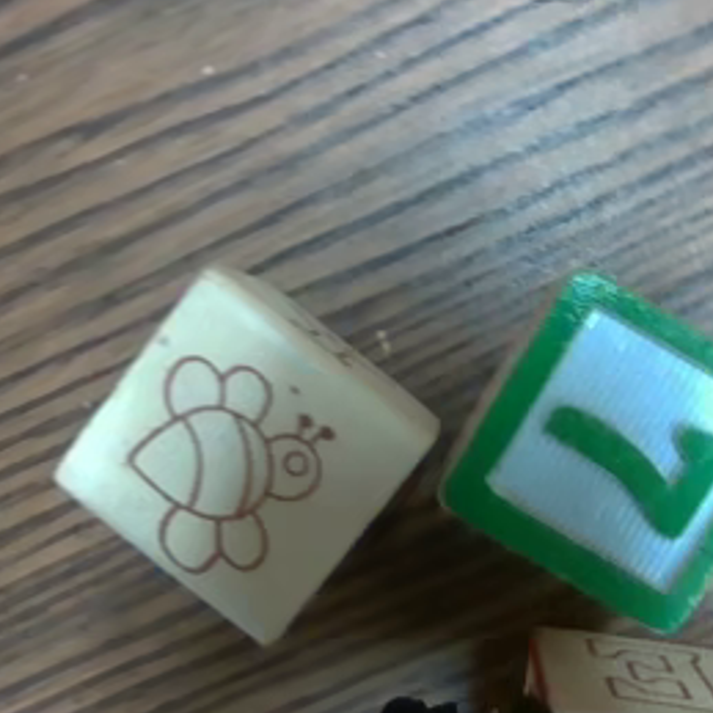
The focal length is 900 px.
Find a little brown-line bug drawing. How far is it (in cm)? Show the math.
Position in the image: (210, 461)
Endpoints: (161, 543), (271, 389)
Span in the image = √((271 − 161)² + (543 − 389)²) = 189 px
True span ≈ 2.0 cm
Distance = focal length × true span ÷ span in the image = 900 × 2.0 ÷ 189 = 9.5 cm
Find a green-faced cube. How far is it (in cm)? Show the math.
Position in the image: (634, 439)
Endpoints: (554, 570), (695, 331)
Span in the image = √((695 − 554)² + (570 − 331)²) = 277 px
True span ≈ 2.9 cm
Distance = focal length × true span ÷ span in the image = 900 × 2.9 ÷ 277 = 9.4 cm
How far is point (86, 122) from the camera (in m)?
0.12
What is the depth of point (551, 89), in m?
0.12
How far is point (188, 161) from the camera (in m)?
0.12
